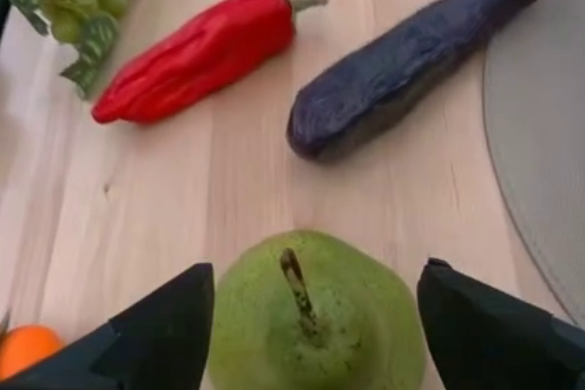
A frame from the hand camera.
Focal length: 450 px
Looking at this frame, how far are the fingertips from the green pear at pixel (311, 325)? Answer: Estimated at 12 mm.
